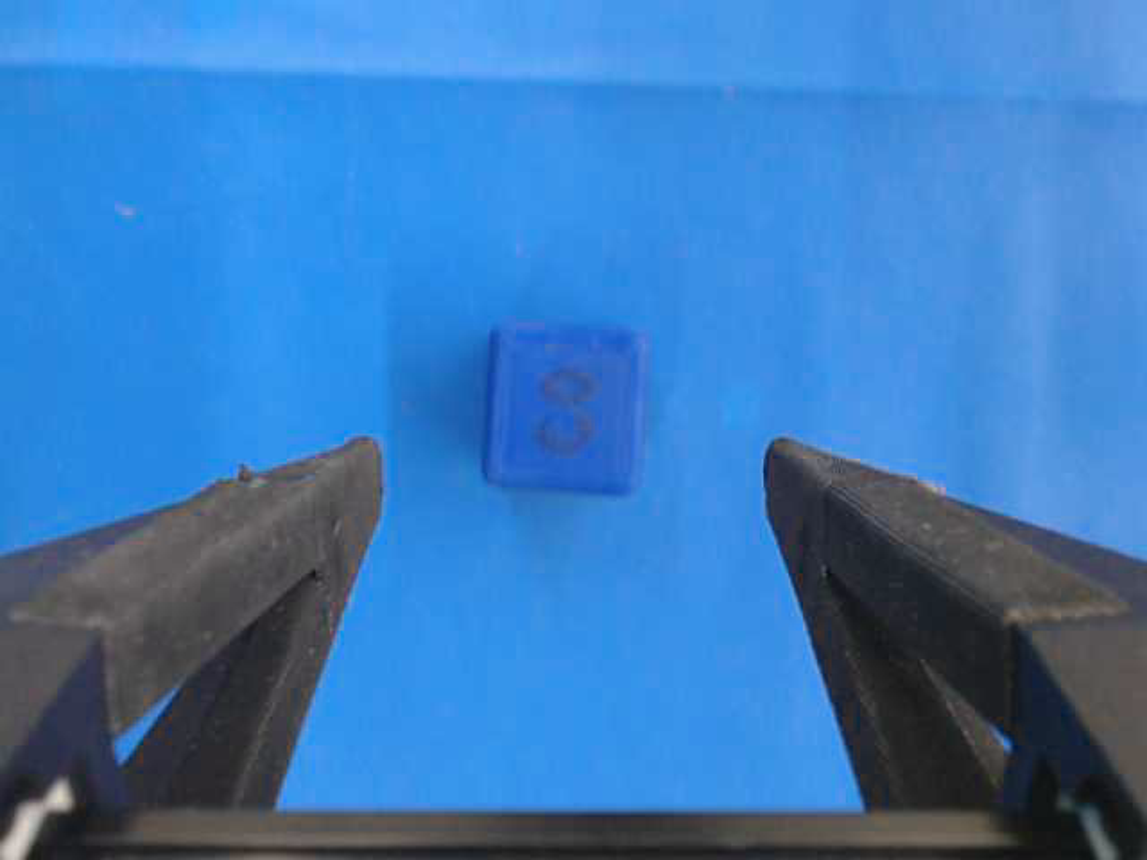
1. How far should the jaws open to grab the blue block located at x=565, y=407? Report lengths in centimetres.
It measures about 3.7 centimetres.
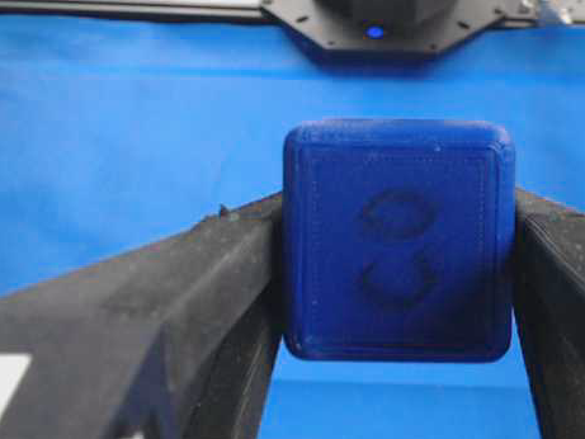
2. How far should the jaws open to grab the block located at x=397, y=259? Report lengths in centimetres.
It measures about 3.9 centimetres.
